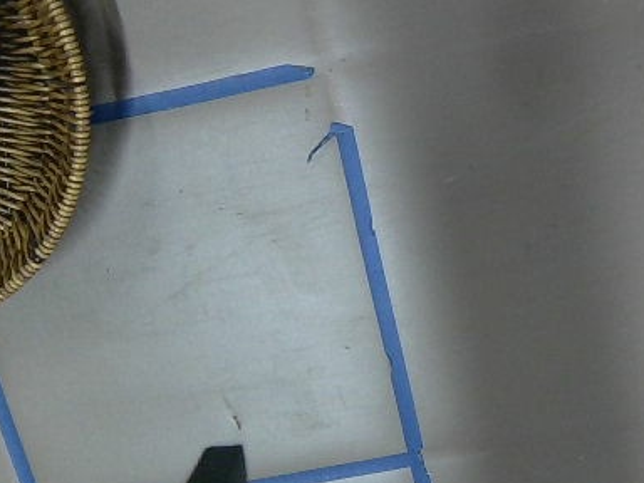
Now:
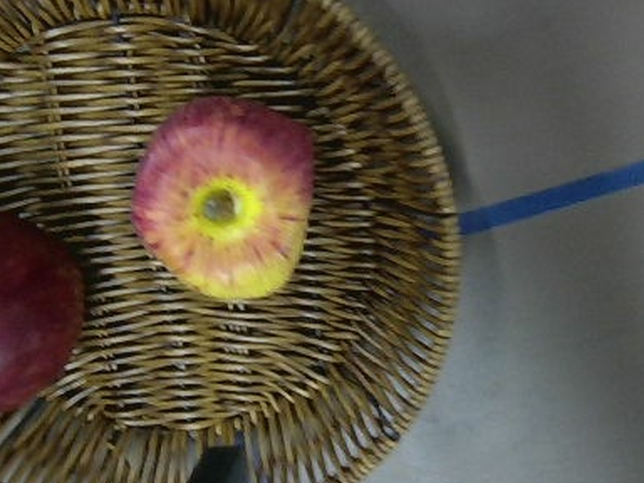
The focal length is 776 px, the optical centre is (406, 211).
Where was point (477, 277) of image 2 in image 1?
[138, 152]
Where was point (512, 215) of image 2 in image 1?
[165, 103]
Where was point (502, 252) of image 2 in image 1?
[158, 133]
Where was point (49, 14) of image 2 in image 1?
out of view
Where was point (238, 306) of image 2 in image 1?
out of view
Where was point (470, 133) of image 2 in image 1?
[131, 33]
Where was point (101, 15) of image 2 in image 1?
out of view
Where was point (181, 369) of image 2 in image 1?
out of view
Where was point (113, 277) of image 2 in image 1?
out of view
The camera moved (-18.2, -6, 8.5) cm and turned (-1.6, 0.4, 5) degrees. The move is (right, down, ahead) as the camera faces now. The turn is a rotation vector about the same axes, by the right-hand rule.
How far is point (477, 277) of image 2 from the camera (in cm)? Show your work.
Match in image 1: (138, 152)
Lens distortion: small
With the camera's turn undone = (138, 152) rotated by (1.6, -0.4, -5) degrees = (126, 154)
Disparity in x = 126 − 477 = -351 px
Pixels from centre = 126 − 406 = -280 px
Depth = (focal length × move right − pixels from centre × move ahead) ÷ disparity = (776 × (-18.2) − (-280) × 8.5) ÷ (-351) = (-14123.2 − (-2380)) ÷ (-351) = -11743.2 ÷ (-351) = 33.5 cm
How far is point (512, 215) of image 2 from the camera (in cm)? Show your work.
Match in image 1: (165, 103)
Lens distortion: small
With the camera's turn undone = (165, 103) rotated by (1.6, -0.4, -5) degrees = (149, 102)
Disparity in x = 149 − 512 = -363 px
Pixels from centre = 149 − 406 = -257 px
Depth = (focal length × move right − pixels from centre × move ahead) ÷ disparity = (776 × (-18.2) − (-257) × 8.5) ÷ (-363) = (-14123.2 − (-2184.5)) ÷ (-363) = -11938.7 ÷ (-363) = 32.9 cm
